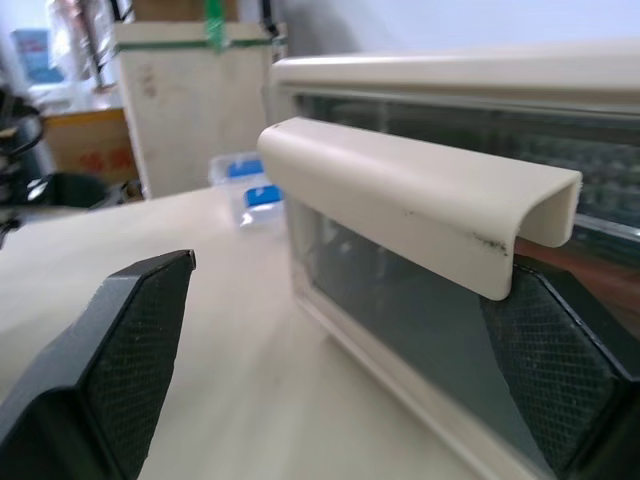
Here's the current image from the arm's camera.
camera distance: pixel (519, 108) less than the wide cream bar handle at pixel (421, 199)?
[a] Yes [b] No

[b]

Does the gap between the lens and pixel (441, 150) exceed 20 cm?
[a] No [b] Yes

[a]

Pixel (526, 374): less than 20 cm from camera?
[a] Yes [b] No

[a]

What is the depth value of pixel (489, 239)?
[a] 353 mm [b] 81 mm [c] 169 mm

[b]

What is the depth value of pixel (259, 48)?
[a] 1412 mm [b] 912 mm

[b]

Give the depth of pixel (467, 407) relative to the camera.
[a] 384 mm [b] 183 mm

[b]

